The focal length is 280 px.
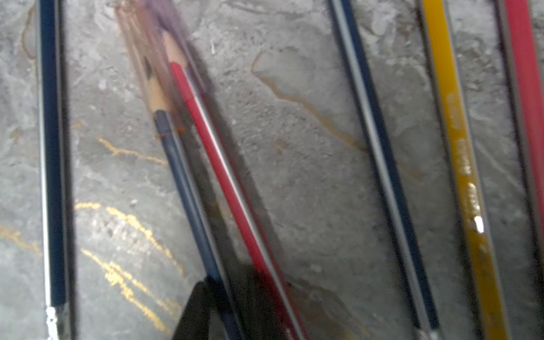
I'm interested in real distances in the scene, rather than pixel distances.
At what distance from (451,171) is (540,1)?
64 mm

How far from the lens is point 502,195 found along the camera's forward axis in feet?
0.355

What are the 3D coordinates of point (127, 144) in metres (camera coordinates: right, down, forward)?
(-0.053, -0.009, 0.096)

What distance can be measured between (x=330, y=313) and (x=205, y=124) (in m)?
0.074

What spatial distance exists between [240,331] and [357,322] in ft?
0.131

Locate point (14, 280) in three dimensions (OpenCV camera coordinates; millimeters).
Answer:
(-94, 38, 95)

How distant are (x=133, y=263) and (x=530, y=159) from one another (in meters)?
0.138

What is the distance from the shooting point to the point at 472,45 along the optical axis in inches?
4.14

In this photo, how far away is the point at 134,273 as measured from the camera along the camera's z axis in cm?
9.8

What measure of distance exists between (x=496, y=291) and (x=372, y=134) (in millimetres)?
60

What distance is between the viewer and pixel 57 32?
0.091 m

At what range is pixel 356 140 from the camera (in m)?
0.104

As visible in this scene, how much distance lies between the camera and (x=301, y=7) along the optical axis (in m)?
0.100

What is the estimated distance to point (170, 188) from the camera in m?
0.098

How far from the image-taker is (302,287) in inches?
4.10

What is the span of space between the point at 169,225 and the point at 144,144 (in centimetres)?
2.9

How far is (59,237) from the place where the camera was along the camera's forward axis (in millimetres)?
93

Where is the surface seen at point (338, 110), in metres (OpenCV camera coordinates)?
(0.023, -0.020, 0.102)
